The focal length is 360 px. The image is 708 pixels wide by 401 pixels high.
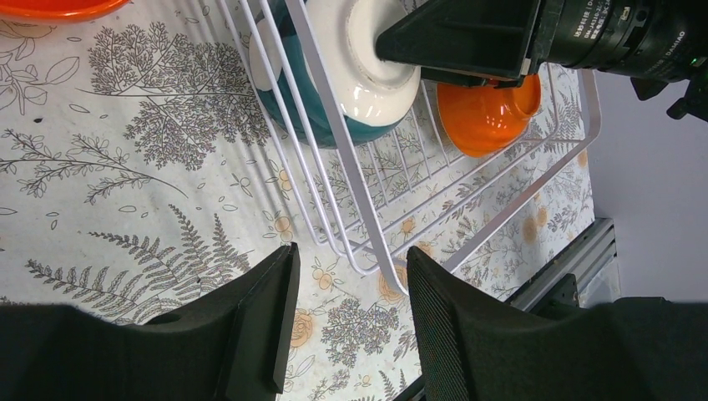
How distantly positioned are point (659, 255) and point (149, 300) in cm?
81.7

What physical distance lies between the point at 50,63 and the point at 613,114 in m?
0.765

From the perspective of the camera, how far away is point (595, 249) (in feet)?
2.097

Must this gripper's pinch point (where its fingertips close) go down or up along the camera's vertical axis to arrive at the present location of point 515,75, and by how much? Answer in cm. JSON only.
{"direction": "up", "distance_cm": 8.8}

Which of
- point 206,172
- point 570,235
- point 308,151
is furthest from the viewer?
point 570,235

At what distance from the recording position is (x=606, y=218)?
0.695 meters

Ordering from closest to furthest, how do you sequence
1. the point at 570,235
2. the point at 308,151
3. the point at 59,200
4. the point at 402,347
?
the point at 59,200 → the point at 308,151 → the point at 402,347 → the point at 570,235

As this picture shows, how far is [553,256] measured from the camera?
21.25 inches

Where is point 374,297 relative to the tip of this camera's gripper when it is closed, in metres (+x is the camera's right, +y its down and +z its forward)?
(0.019, 0.065, 0.174)

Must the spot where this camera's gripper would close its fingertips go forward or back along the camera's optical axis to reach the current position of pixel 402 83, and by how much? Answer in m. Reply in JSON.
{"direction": "forward", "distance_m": 0.070}

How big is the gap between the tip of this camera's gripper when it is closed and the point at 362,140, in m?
0.096

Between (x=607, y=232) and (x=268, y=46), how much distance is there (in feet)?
2.386

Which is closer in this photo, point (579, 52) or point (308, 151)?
point (579, 52)

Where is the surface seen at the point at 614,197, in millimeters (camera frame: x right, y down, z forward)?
(494, -13, 677)

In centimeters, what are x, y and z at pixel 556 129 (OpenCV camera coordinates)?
(30.8, -11.4, 54.7)

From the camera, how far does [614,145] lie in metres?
0.646

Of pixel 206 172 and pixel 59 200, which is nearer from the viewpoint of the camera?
pixel 59 200

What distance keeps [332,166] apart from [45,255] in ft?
0.623

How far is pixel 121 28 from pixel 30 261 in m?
0.136

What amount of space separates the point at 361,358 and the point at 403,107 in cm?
21.6

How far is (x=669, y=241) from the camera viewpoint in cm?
63.7

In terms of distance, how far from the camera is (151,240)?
0.706 ft

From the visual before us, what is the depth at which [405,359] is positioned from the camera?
0.347m

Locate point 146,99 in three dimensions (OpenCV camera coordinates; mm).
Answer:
(-126, -63, 214)

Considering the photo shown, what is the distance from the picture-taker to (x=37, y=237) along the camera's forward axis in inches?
7.22

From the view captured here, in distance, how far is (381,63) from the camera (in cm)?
20.8

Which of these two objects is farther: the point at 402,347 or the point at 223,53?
the point at 402,347
